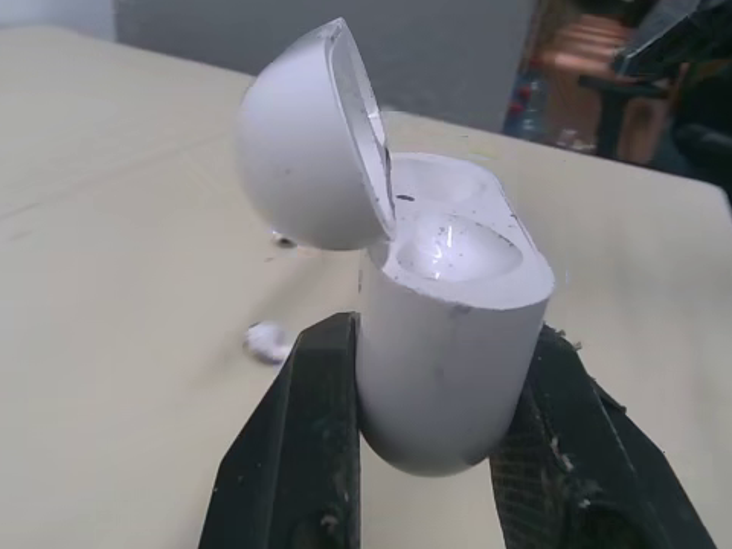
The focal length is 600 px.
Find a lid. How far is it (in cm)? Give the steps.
Location: (314, 166)
Endpoints: (286, 50), (336, 248)
Size in pixels = √((336 − 286)² + (248 − 50)²) = 204 px
True size ≈ 2.2 cm
Depth = focal length × true size / size in pixels = 600 × 2.2 / 204 = 6.5 cm
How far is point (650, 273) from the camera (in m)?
0.36
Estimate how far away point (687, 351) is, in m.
0.29
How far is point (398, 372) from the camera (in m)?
0.07
